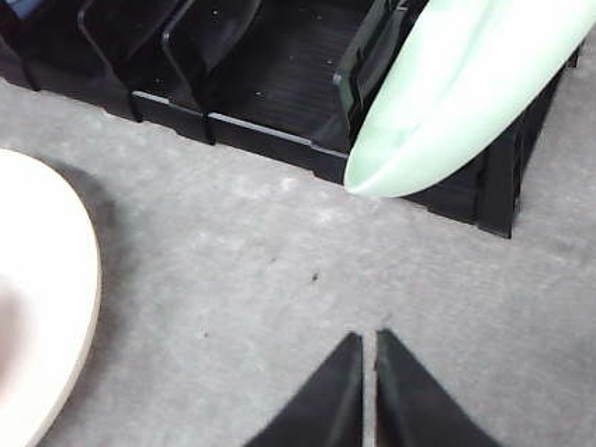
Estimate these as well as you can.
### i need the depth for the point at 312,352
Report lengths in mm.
286 mm.

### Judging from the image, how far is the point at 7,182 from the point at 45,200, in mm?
26 mm.

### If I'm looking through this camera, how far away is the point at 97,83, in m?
0.371 m.

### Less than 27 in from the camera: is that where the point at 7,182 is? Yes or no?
Yes.

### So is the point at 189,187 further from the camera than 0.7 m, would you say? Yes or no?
No.

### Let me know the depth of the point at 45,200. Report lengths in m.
0.345 m.

